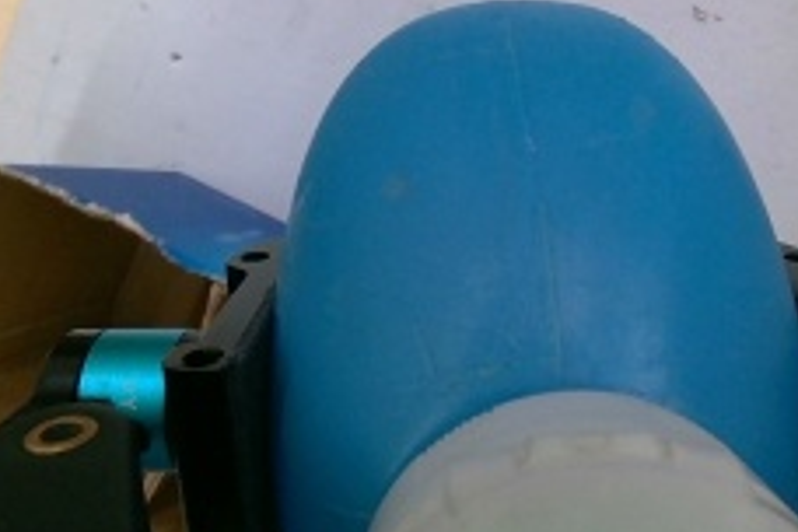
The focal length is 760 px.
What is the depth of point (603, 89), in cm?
9.0
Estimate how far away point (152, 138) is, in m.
0.42
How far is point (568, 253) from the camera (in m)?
0.08
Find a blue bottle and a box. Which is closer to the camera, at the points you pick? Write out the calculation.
Blue bottle: at (533, 257), depth: about 7.8 cm
Box: at (40, 281), depth: about 34.2 cm
Compare the depths: 7.8 < 34.2
Closer to the camera: blue bottle
